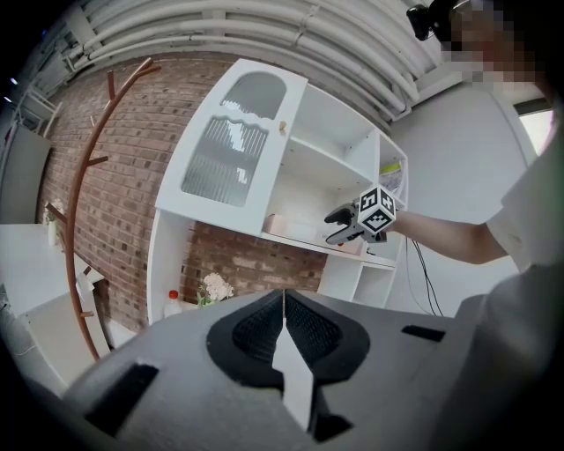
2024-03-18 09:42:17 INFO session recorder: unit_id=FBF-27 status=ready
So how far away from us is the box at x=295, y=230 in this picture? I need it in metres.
0.380 metres

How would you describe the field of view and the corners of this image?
It is a wide fisheye view with strong distortion and dark, rounded corners.

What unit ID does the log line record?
FBF-27

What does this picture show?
A tilted fisheye view of a room where a person's arm reaches a handheld gripper with a patterned marker cube toward a white cabinet against a brick wall.

